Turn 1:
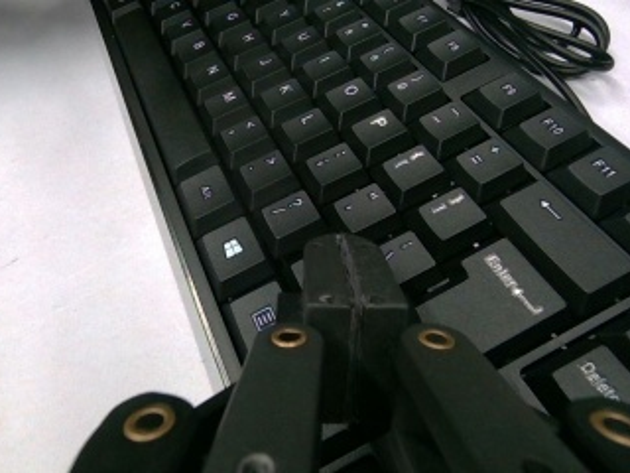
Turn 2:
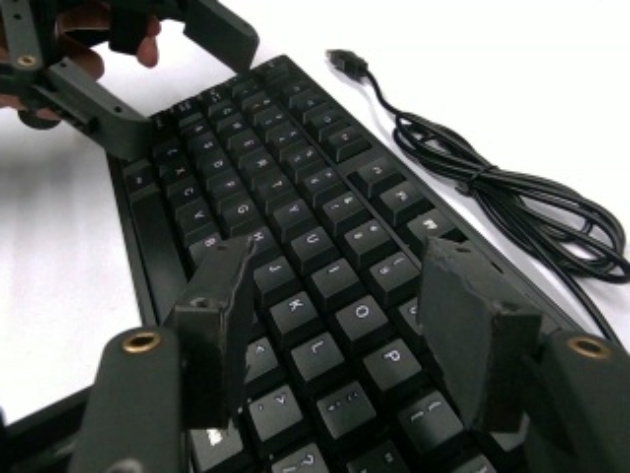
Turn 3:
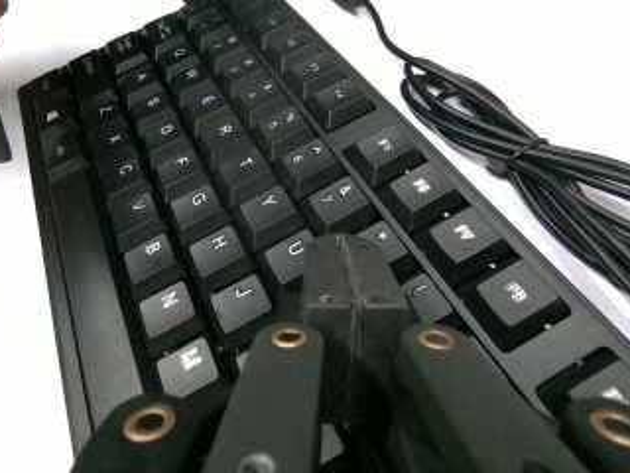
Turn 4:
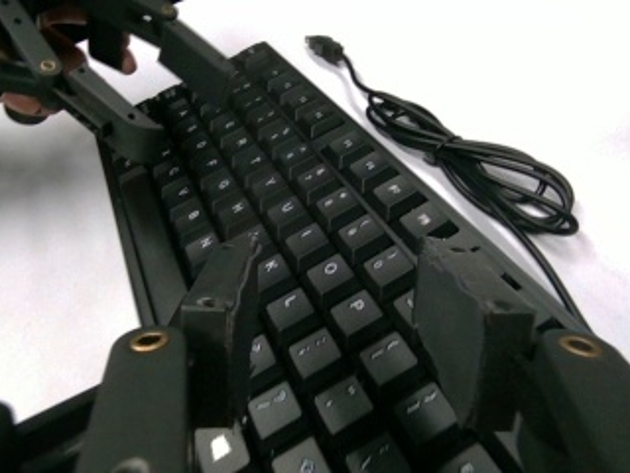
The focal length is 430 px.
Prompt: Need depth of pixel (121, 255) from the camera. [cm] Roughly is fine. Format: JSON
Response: {"estimate_cm": 21}

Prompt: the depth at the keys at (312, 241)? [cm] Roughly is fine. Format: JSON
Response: {"estimate_cm": 17}

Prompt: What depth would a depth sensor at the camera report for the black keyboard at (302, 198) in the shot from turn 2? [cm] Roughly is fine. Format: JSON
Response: {"estimate_cm": 19}

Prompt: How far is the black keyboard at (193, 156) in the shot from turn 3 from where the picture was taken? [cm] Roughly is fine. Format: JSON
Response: {"estimate_cm": 15}

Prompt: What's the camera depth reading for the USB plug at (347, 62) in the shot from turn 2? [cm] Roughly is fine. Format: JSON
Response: {"estimate_cm": 27}

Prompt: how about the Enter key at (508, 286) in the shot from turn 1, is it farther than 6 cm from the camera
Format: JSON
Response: {"estimate": true}

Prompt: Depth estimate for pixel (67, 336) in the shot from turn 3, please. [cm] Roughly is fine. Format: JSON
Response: {"estimate_cm": 12}

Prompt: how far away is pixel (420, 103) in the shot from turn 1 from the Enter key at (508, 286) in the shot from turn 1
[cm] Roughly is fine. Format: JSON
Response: {"estimate_cm": 7}

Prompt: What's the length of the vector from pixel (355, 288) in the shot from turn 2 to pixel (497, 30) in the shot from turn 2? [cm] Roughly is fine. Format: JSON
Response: {"estimate_cm": 23}

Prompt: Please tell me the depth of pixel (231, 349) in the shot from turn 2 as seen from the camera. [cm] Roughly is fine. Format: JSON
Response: {"estimate_cm": 7}

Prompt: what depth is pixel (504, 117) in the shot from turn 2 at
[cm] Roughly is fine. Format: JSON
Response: {"estimate_cm": 23}

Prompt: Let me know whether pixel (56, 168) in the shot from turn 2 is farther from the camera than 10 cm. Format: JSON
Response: {"estimate": true}

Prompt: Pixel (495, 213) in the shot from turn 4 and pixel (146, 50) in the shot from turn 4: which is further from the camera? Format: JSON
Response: {"estimate": "pixel (146, 50) in the shot from turn 4"}

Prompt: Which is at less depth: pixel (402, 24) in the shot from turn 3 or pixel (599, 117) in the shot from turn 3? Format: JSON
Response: {"estimate": "pixel (599, 117) in the shot from turn 3"}

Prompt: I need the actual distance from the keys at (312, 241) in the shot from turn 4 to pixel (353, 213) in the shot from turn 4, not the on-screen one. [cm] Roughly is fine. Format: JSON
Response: {"estimate_cm": 2}

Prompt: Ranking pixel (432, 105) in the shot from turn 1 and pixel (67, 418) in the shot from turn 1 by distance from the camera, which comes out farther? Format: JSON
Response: {"estimate": "pixel (432, 105) in the shot from turn 1"}

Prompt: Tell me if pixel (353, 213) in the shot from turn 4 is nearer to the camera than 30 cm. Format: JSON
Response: {"estimate": true}

